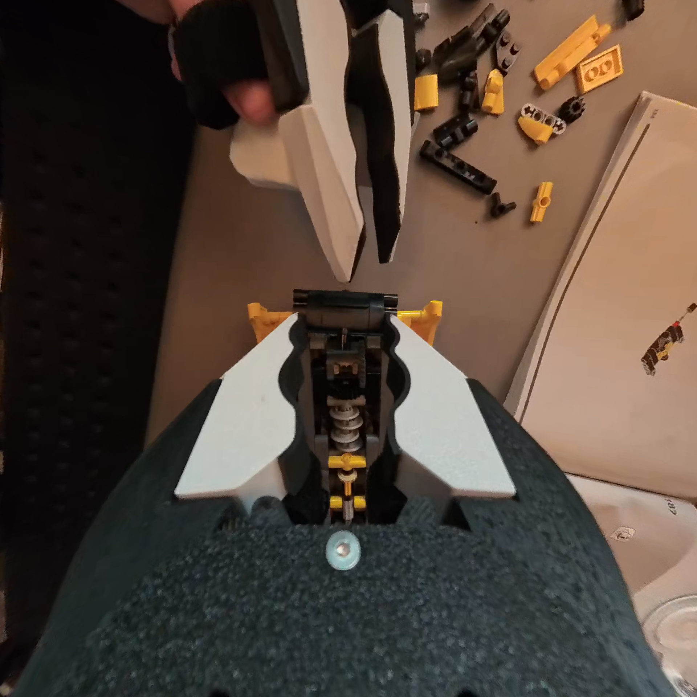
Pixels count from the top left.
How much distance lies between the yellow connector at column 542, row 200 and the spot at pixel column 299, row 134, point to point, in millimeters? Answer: Roughly 180 mm in a straight line.
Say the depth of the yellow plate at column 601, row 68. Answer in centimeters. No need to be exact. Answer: Maybe 18 cm.
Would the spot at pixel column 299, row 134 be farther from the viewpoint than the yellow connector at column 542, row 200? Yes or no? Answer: No
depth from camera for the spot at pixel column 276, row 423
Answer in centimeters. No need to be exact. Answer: Around 8 cm.
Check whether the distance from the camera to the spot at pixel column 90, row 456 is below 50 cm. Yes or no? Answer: Yes
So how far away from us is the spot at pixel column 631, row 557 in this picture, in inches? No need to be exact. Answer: Around 10 in.
